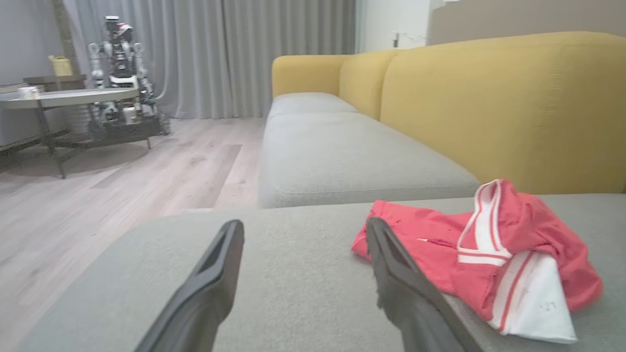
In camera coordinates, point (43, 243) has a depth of 1101 mm.
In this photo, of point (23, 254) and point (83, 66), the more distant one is point (83, 66).
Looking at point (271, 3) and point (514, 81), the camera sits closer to point (514, 81).
